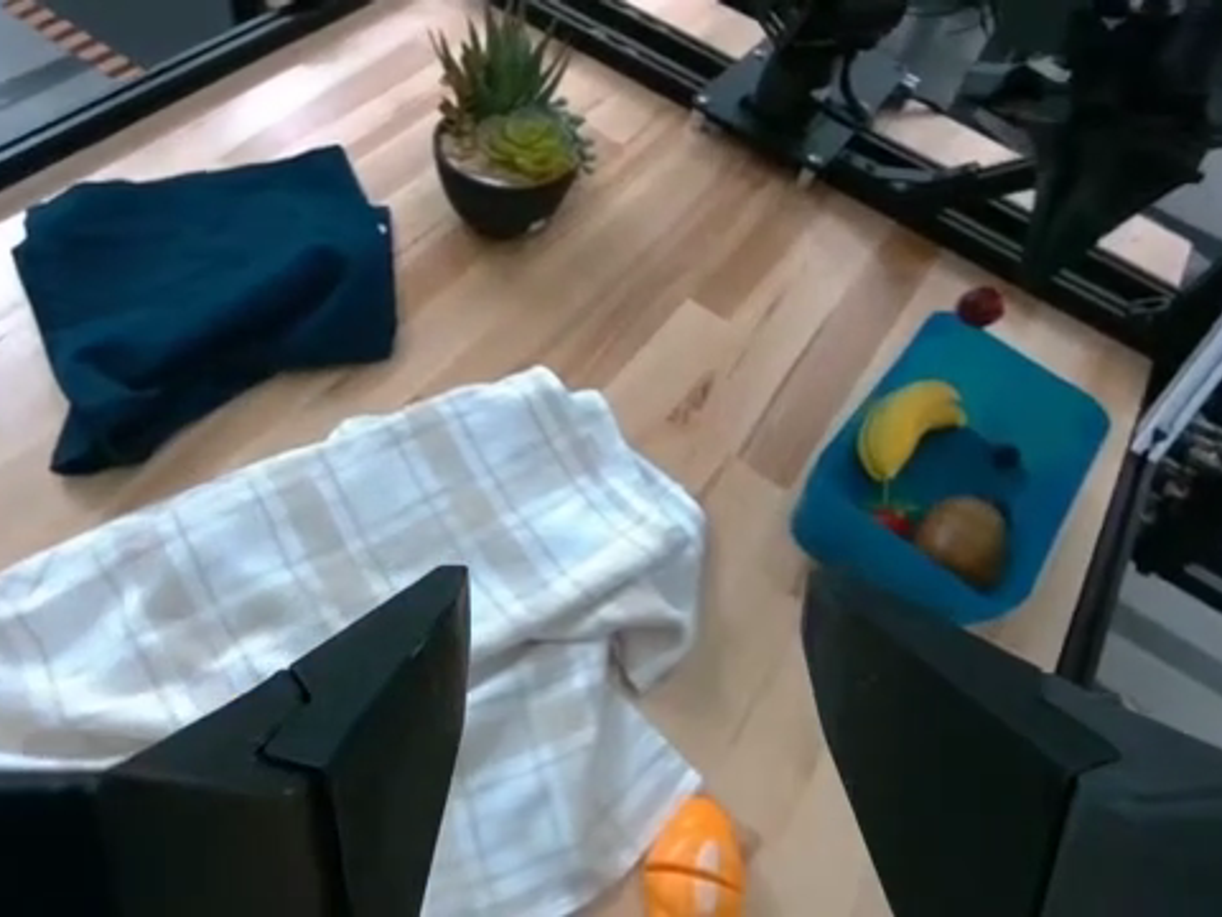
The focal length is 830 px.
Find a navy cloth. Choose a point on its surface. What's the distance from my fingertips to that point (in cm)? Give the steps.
Where the fingertips would meet: at (654, 610), depth ≈ 11.0 cm
Navy cloth: at (207, 278), depth ≈ 51.9 cm
Forward = object depth - fingertip depth = 51.9 - 11.0 = 40.9 cm
Right of the fingertips ≈ -24.4 cm
Down from the fingertips ≈ -13.7 cm
Total distance = √(forward² + right² + down²) = √(40.9² + (-24.4)² + (-13.7)²) = 49.6 cm
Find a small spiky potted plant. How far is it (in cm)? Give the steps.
Position in the image: (507, 141)
Opposite edges: (433, 137), (565, 108)
Span in the image = √((565 - 433)² + (137 - 108)²) = 135 px
Physical span ≈ 9.3 cm
Distance = focal length × physical span / span in the image = 830 × 9.3 / 135 = 57.2 cm
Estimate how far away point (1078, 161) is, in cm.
40.6
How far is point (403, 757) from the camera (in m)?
0.076
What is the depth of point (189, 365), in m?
0.468
